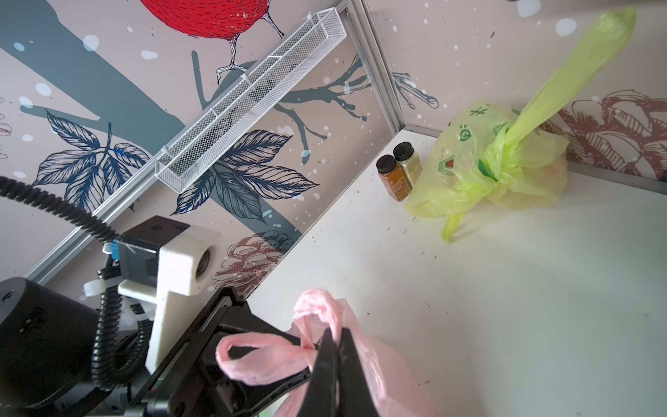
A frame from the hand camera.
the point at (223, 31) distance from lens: 0.47 metres.
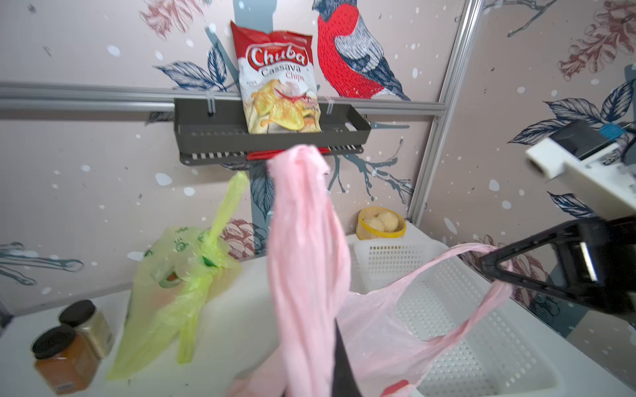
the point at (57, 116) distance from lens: 0.41 metres.
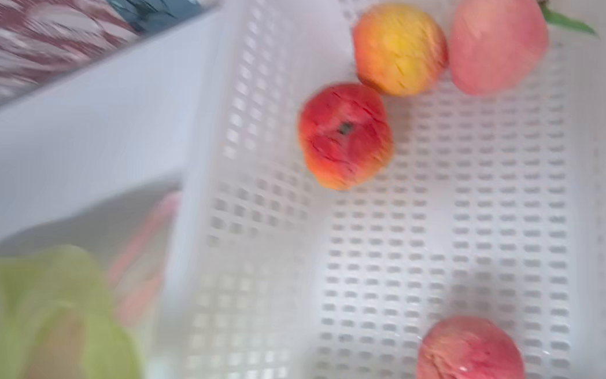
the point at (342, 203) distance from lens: 0.31 metres.
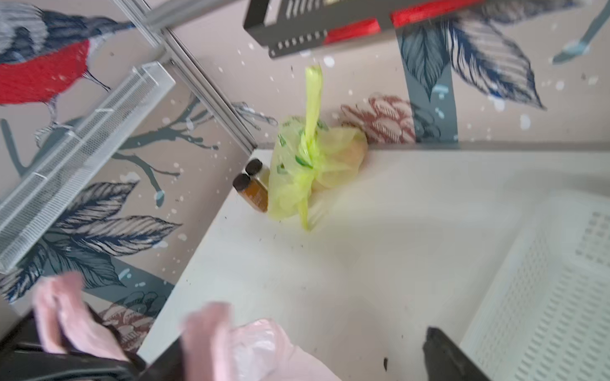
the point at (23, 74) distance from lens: 0.53 metres.
